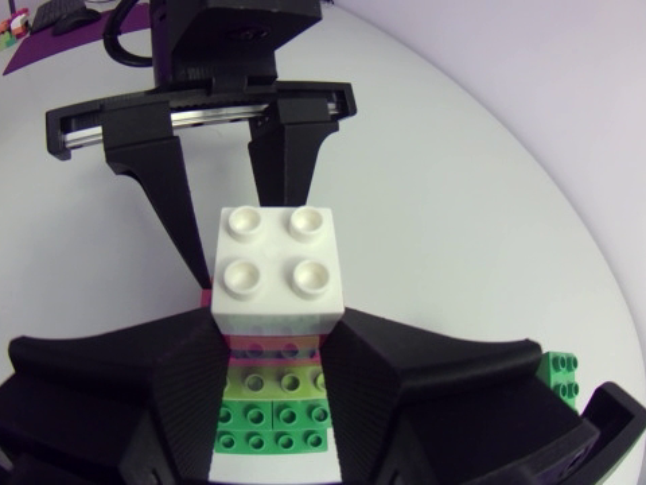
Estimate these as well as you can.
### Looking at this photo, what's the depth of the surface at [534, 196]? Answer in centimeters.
~41.0 cm

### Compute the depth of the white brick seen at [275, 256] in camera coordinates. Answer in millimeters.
~86 mm

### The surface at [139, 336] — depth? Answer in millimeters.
~53 mm

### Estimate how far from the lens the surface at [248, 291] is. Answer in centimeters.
~7.6 cm

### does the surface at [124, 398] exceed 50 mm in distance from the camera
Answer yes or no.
No

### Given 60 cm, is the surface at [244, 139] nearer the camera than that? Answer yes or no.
Yes

